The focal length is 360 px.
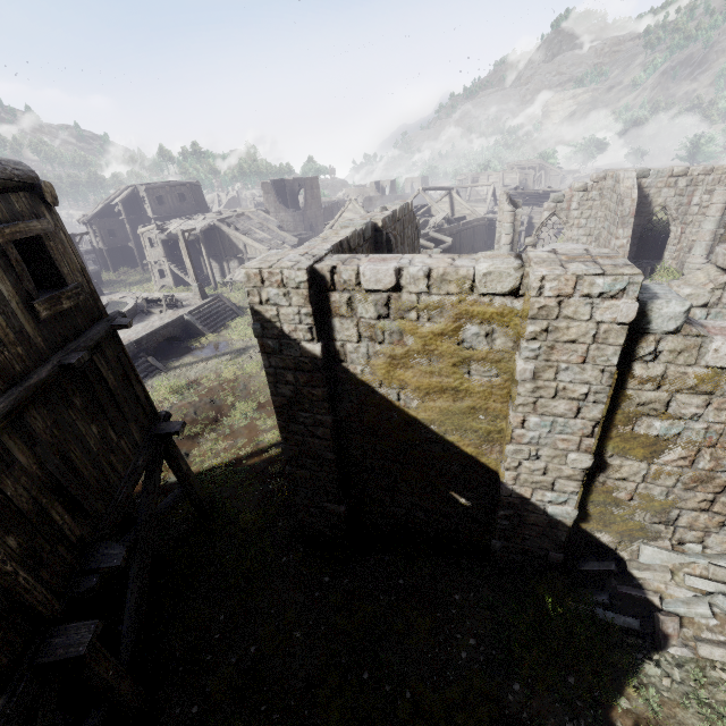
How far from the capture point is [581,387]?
216 inches

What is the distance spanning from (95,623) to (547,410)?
7.35 m

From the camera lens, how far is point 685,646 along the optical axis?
593 centimetres

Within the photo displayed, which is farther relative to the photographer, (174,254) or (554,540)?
(174,254)

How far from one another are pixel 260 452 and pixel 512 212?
19.1m

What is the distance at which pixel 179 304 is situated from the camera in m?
25.5

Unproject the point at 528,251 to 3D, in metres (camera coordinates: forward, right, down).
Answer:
(5.78, 2.63, -1.78)

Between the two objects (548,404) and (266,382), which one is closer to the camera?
(548,404)

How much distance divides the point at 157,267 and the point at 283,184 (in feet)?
89.8

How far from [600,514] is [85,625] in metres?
8.63

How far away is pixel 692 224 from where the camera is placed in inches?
772

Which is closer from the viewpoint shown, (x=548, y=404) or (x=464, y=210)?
(x=548, y=404)

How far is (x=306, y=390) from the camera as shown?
23.7 feet

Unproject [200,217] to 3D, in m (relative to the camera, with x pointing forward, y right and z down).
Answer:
(35.72, -16.02, -14.34)

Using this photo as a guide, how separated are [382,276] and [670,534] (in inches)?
281

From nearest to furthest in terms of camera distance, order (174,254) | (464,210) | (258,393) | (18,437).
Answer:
(18,437), (258,393), (174,254), (464,210)

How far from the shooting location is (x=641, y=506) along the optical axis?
21.6ft

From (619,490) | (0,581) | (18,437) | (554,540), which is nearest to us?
(0,581)

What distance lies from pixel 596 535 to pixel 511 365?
13.8 feet

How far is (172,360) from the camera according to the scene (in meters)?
21.3

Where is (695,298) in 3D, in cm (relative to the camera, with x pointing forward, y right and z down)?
(908, 833, -160)

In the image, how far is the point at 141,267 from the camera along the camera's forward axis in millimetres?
41969

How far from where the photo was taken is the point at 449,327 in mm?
5945
